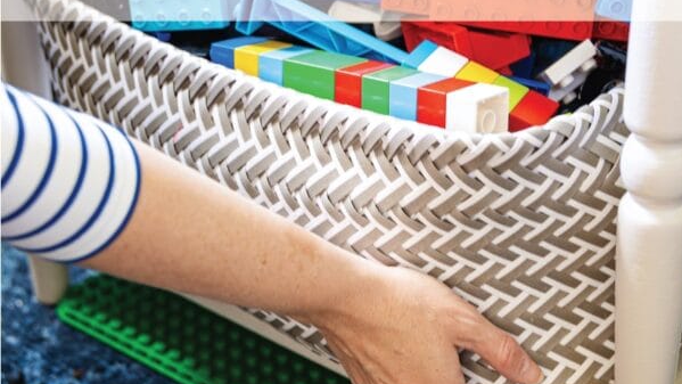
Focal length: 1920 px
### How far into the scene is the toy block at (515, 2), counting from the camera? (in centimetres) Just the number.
130.7

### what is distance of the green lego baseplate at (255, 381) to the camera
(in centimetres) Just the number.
142.8

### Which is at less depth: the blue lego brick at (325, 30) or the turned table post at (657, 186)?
turned table post

